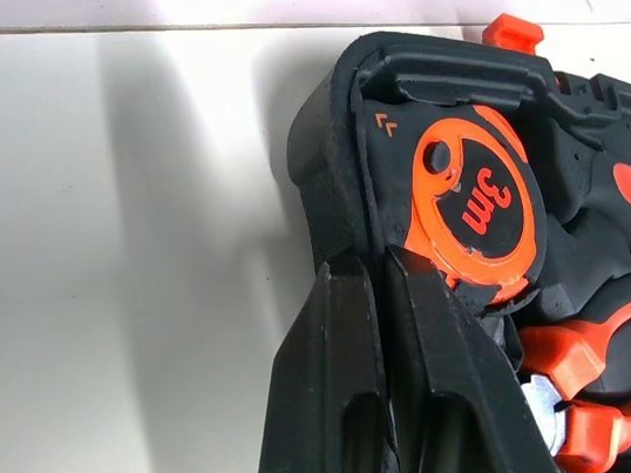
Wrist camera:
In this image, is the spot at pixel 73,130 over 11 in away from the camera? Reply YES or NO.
NO
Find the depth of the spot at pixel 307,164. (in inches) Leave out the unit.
4.3
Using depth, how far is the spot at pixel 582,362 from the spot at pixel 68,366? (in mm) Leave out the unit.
129
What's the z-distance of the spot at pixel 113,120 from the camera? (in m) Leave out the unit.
0.116
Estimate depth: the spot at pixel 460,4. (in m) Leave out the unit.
0.204
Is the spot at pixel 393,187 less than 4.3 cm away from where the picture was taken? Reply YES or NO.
NO
